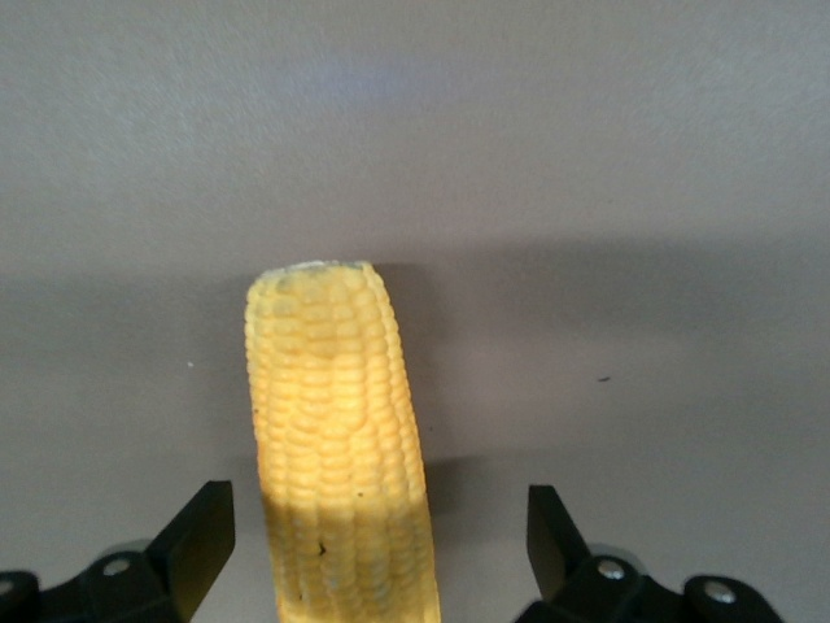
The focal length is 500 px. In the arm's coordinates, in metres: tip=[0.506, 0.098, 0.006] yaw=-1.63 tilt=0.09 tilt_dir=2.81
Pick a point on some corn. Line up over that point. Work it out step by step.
Corn: pixel (339, 448)
Going straight down, the gripper lands at: (385, 496)
Offset right in the image ≈ -0.008 m
Offset up in the image ≈ 0.035 m
Image right, in the arm's axes = (cos(yaw), sin(yaw)) = (cos(-1.63), sin(-1.63)) = (-0.059, -0.998)
Image up, in the arm's axes = (-sin(yaw), cos(yaw)) = (0.998, -0.059)
Move = offset right × image right + offset up × image up = -0.008 × (-0.059, -0.998) + 0.035 × (0.998, -0.059) = (0.035, 0.006) m
Target = tip + move = (0.506, 0.098) + (0.035, 0.006) = (0.541, 0.104) m
Length of the move = √(0.035² + 0.006²) = 0.036 m
Lined up before the move (within 0.02 m)? 0.036 ≥ 0.02, so no
